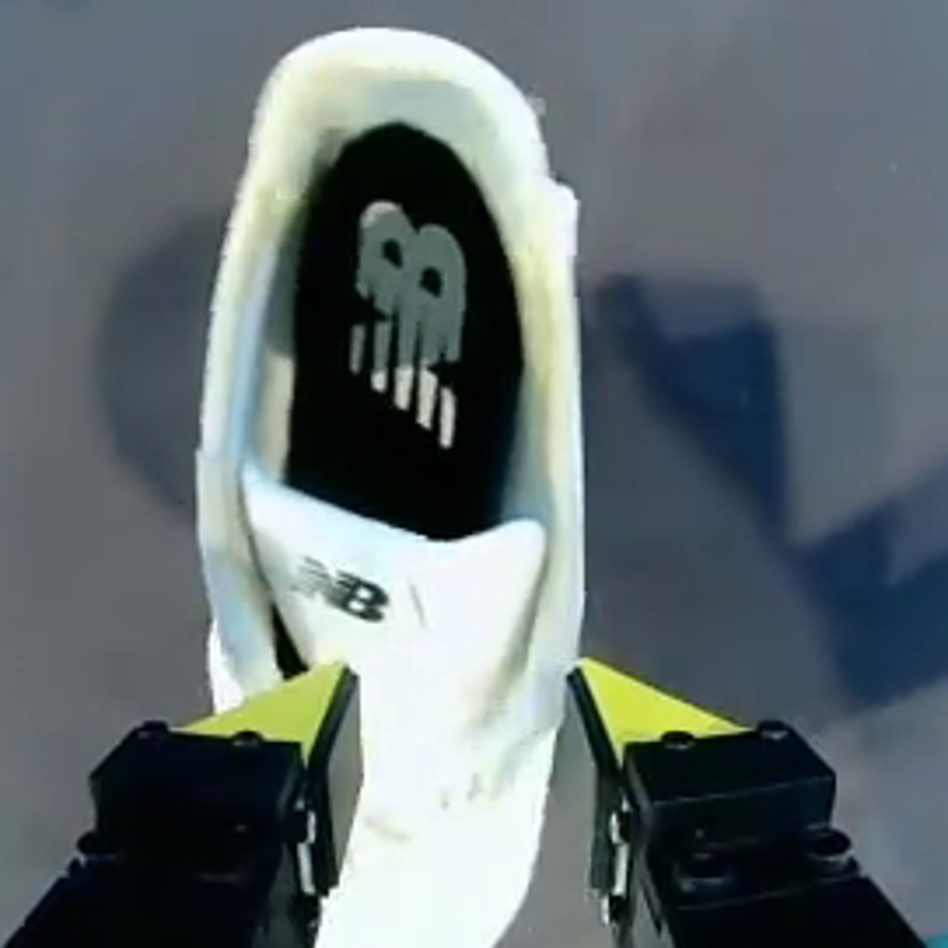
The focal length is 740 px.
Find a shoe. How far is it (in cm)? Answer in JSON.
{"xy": [390, 393], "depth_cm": 18.8}
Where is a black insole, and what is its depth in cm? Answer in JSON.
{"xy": [407, 306], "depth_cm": 18.5}
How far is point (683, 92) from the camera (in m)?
0.23
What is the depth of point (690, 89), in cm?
22.6
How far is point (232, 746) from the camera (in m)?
0.08
